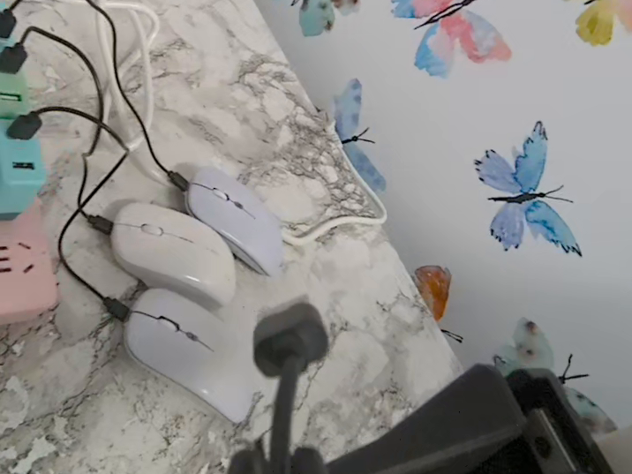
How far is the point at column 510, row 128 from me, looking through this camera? 69.5cm.
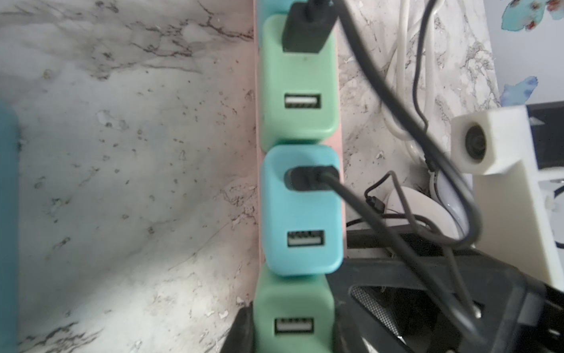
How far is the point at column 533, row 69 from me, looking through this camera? 43.6cm.
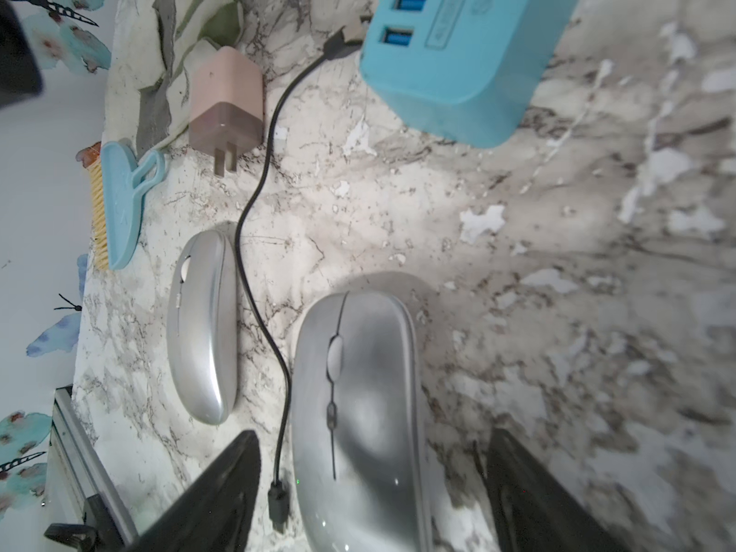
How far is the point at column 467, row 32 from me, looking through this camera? 8.3cm.
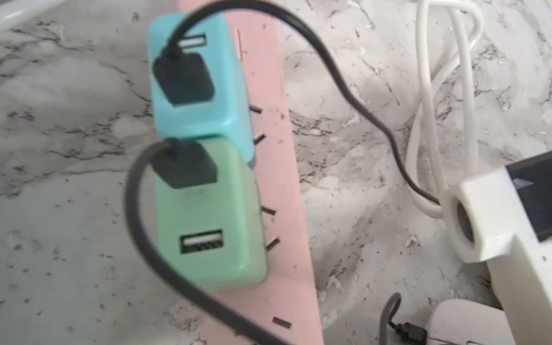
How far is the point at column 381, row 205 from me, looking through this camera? 23.3cm.
